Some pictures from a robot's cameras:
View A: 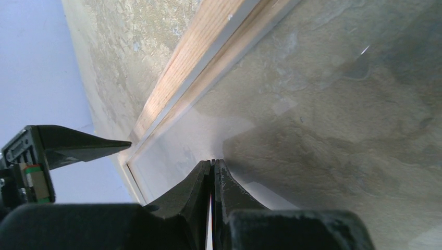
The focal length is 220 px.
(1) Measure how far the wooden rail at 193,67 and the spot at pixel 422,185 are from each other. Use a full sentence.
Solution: The straight-line distance between the wooden rail at 193,67 and the spot at pixel 422,185 is 11.6 centimeters.
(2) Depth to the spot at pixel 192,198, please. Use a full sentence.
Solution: The distance from the camera to the spot at pixel 192,198 is 8.4 centimeters.
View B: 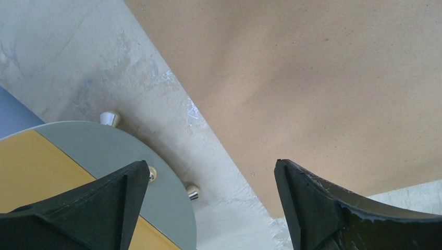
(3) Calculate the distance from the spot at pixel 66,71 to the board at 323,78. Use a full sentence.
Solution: distance from the spot at pixel 66,71 to the board at 323,78 is roughly 30.4 centimeters
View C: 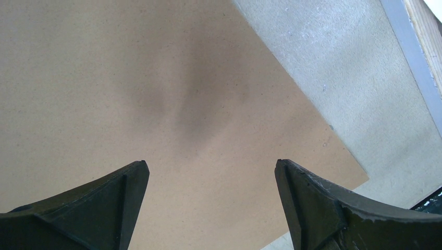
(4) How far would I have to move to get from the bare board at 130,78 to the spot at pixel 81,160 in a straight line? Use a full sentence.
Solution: distance from the bare board at 130,78 to the spot at pixel 81,160 is roughly 9.2 centimeters
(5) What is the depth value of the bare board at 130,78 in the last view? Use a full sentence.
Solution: The camera is separated from the bare board at 130,78 in the last view by 16.9 centimeters.
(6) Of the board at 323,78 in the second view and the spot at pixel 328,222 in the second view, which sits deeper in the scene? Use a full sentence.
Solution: Of the pair the board at 323,78 in the second view and the spot at pixel 328,222 in the second view, the one farther out is the board at 323,78 in the second view.
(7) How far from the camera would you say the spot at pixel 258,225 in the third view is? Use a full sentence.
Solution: The distance between the lens and the spot at pixel 258,225 in the third view is 27.0 centimeters.
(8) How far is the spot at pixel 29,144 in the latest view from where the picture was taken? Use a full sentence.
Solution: From where the picture was taken, the spot at pixel 29,144 in the latest view is about 18.4 centimeters away.
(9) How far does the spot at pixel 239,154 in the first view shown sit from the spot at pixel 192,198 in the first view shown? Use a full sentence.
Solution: The real-world distance between the spot at pixel 192,198 in the first view shown and the spot at pixel 239,154 in the first view shown is approximately 5.6 centimeters.
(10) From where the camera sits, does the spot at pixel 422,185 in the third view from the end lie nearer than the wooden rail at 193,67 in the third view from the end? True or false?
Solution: true
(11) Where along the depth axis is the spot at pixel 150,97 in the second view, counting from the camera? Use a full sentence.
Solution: The spot at pixel 150,97 in the second view lies at roughly 27.5 centimeters from the camera.
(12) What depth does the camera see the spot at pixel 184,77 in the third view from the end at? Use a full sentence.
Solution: From the lens, the spot at pixel 184,77 in the third view from the end is about 14.6 centimeters away.
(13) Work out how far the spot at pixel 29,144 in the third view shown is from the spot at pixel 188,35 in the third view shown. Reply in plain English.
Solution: Straight-line distance, the spot at pixel 29,144 in the third view shown to the spot at pixel 188,35 in the third view shown: 16.0 centimeters.
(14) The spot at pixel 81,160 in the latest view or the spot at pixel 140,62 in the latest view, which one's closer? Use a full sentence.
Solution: Of the spot at pixel 140,62 in the latest view and the spot at pixel 81,160 in the latest view, the one in front from the camera's view is the spot at pixel 140,62 in the latest view.
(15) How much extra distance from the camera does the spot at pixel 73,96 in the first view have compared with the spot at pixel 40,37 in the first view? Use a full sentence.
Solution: With the spot at pixel 40,37 in the first view set to zero depth, the spot at pixel 73,96 in the first view sits at 14.6 centimeters.
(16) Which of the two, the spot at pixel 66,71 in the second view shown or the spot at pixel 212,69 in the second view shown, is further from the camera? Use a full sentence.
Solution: For the spot at pixel 66,71 in the second view shown versus the spot at pixel 212,69 in the second view shown, the deeper object is the spot at pixel 66,71 in the second view shown.
